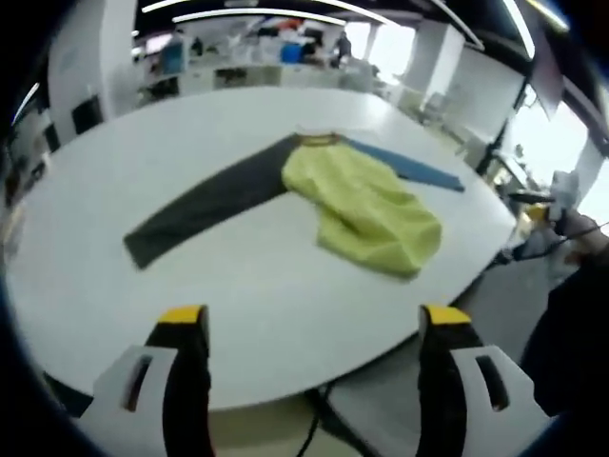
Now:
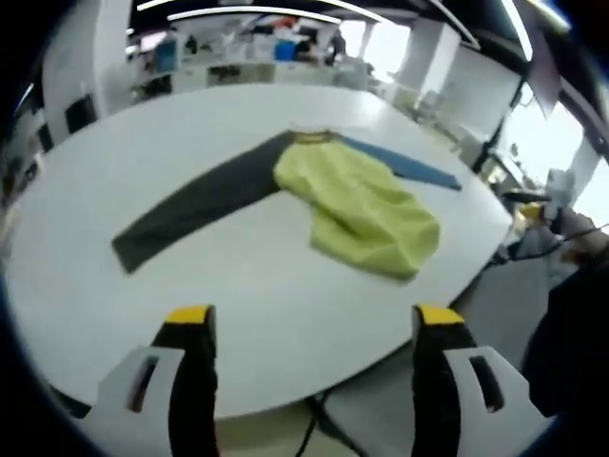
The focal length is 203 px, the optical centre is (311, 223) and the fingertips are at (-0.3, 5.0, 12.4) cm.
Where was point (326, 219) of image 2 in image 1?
[332, 219]
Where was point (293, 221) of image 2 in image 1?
[300, 221]
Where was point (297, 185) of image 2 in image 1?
[304, 186]
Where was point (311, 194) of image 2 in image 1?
[318, 196]
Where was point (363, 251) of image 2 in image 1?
[367, 250]
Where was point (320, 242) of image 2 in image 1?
[326, 242]
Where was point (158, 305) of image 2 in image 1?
[165, 302]
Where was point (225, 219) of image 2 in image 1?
[234, 219]
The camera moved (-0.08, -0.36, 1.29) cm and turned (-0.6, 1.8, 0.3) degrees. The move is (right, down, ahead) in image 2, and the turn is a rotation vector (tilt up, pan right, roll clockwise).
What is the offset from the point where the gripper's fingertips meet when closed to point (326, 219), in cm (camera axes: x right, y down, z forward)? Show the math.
Same point in image 1: (332, 219)
Lens distortion: small
Without the rotation = (332, 219) rotated by (0.6, -1.8, -0.3) degrees = (326, 217)
Shift in y = 217 − 219 = -2 px, too small to triangulate
Estimated depth ≈ 32.8 cm
Right of the camera = (x − centre x) × depth / focal length = (326 − 311) × 32.8 / 203 = 2.4 cm
Down from the camera = (y − centre y) × depth / focal length = (219 − 223) × 32.8 / 203 = -0.6 cm
From the fingertips = (right, down, depth) − fingertips = (2.4, -0.6, 32.8) − (-0.3, 5.0, 12.4) = (2.7, -5.6, 20.4) cm
Between the fingers? no
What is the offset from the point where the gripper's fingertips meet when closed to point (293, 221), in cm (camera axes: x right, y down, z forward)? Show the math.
Same point in image 1: (300, 221)
Lens distortion: small
Without the rotation = (300, 221) rotated by (0.6, -1.8, -0.3) degrees = (294, 219)
Shift in y = 219 − 221 = -2 px, too small to triangulate
Estimated depth ≈ 32.2 cm
Right of the camera = (x − centre x) × depth / focal length = (293 − 311) × 32.2 / 203 = -2.9 cm
Down from the camera = (y − centre y) × depth / focal length = (221 − 223) × 32.2 / 203 = -0.3 cm
From the fingertips = (right, down, depth) − fingertips = (-2.9, -0.3, 32.2) − (-0.3, 5.0, 12.4) = (-2.6, -5.3, 19.8) cm
Between the fingers? no
